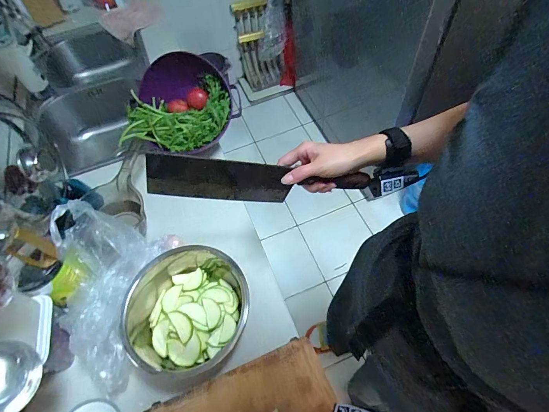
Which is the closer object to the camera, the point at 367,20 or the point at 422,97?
the point at 422,97

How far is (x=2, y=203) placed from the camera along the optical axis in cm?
56.2

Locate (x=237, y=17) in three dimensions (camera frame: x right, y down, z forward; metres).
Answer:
(-0.201, -1.039, 1.702)

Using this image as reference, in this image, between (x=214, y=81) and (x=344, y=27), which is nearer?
(x=214, y=81)

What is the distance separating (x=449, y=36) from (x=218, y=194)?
936 millimetres

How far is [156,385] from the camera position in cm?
54.0

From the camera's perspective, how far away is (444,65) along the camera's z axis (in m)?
1.047

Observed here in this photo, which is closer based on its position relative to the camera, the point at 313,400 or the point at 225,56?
the point at 313,400

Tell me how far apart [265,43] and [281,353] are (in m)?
1.694

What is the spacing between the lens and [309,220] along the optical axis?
155.3 cm

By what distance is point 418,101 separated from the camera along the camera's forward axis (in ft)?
3.736

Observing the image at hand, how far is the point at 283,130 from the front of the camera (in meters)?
1.990

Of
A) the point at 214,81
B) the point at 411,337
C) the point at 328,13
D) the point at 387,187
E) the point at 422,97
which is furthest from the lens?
the point at 328,13

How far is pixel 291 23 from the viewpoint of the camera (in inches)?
65.67

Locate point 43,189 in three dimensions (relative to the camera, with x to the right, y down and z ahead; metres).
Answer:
(-0.545, -0.040, 0.730)

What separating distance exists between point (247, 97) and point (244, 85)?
154mm

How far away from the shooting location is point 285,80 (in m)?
1.941

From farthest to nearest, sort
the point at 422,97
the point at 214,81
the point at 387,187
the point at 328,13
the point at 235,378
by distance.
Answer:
the point at 328,13 > the point at 422,97 > the point at 214,81 > the point at 235,378 > the point at 387,187

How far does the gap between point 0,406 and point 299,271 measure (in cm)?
119.1

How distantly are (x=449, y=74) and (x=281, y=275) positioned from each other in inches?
41.21

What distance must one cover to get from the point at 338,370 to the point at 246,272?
2.724 feet

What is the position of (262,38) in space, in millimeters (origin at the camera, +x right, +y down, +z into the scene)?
(-69, -944, 1740)

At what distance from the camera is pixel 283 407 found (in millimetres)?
492
